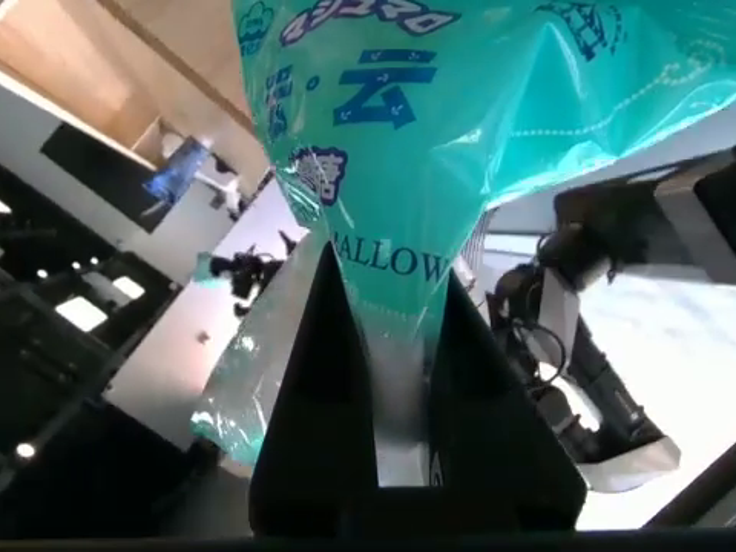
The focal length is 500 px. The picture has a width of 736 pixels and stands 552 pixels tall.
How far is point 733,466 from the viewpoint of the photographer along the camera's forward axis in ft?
1.483

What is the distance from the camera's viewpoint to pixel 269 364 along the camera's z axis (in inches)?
4.64

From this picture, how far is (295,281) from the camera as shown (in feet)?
0.386

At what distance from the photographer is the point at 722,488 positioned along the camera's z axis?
17.39 inches
